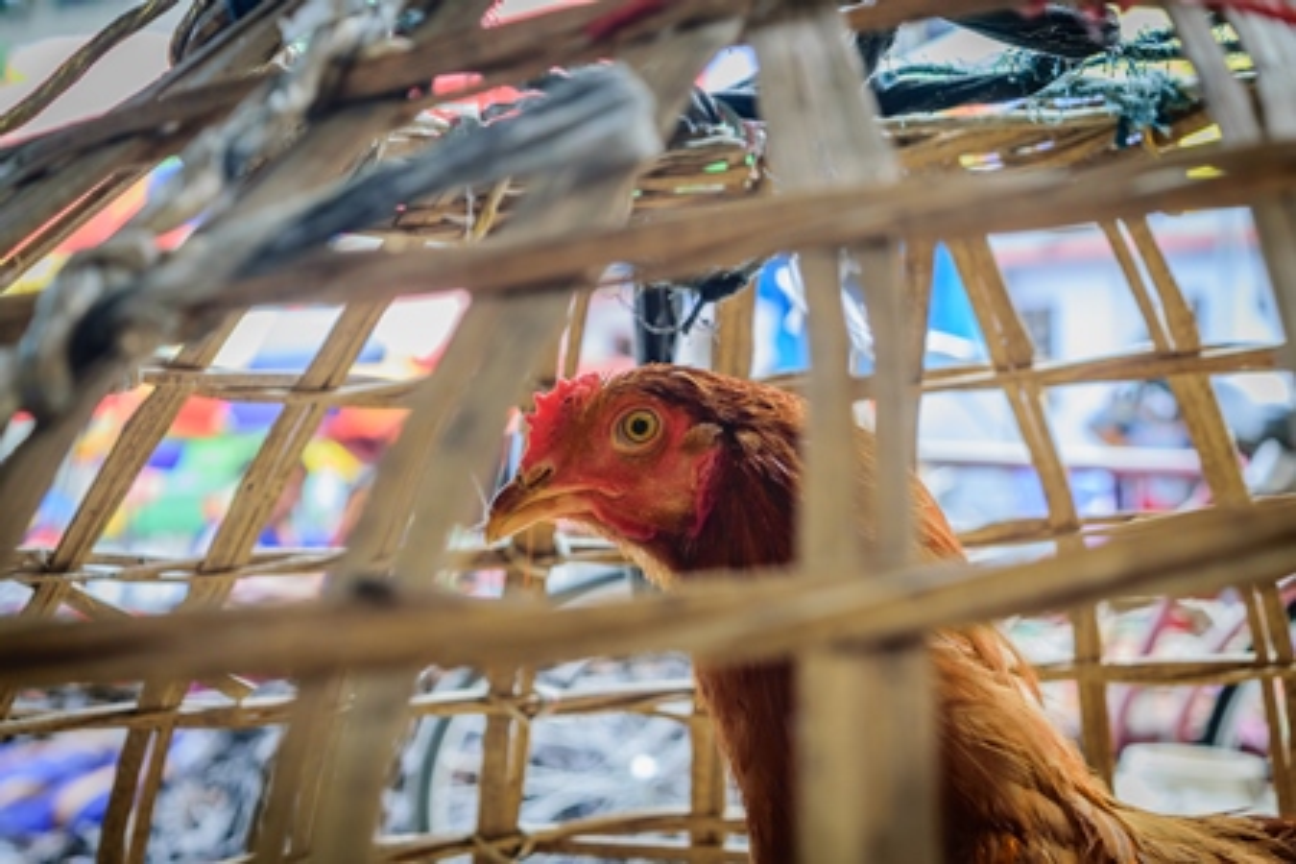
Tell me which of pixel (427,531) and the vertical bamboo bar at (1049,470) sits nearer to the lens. Pixel (427,531), I think.
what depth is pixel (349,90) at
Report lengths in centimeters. Maybe 24.7 cm.
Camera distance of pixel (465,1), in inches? 10.2 in, roughly.
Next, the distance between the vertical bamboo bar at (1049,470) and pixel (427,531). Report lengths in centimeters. Approximately 31.6 cm.
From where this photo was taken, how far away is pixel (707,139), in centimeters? It's roughly 38.2 cm from the lens.
